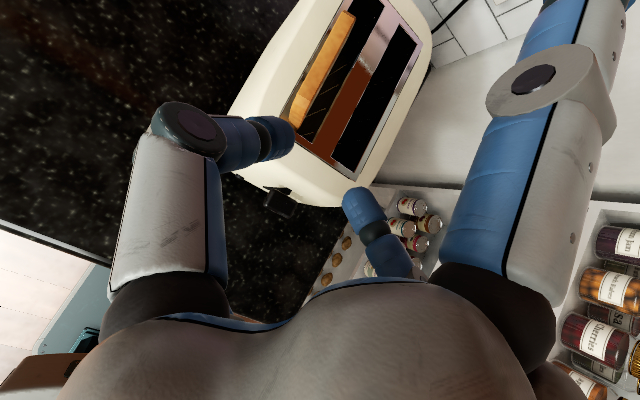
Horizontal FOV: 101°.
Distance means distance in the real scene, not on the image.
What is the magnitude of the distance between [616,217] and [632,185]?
0.078 m

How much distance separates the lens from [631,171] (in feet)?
1.854

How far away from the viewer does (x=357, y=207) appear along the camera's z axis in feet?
0.513

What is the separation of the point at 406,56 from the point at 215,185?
316 mm

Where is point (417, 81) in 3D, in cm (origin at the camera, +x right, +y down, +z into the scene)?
(11.4, -13.9, 30.9)

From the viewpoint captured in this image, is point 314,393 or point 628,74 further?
point 628,74

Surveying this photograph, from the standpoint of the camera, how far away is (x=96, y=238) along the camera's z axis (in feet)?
1.115

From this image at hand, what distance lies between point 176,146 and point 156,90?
14.11 inches

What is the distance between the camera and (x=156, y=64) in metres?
0.349

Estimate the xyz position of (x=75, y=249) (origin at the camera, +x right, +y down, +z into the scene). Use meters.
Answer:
(-0.307, 0.062, 0.332)

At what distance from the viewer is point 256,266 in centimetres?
44.1

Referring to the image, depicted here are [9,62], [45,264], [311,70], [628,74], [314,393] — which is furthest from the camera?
[45,264]

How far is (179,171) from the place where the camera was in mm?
66

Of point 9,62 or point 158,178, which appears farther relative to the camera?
point 9,62

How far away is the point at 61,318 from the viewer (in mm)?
851

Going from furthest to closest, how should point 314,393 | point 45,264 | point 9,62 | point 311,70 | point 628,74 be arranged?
point 45,264 > point 628,74 > point 9,62 > point 311,70 > point 314,393

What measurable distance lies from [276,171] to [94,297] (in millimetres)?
1017

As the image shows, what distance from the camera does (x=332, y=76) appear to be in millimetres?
309

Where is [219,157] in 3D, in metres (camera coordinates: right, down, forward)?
(-0.032, -0.014, 0.085)

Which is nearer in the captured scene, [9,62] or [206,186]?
[206,186]

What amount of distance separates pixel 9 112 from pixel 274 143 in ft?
1.227

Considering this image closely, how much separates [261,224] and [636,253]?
30.22 inches

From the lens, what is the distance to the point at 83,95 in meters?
0.320
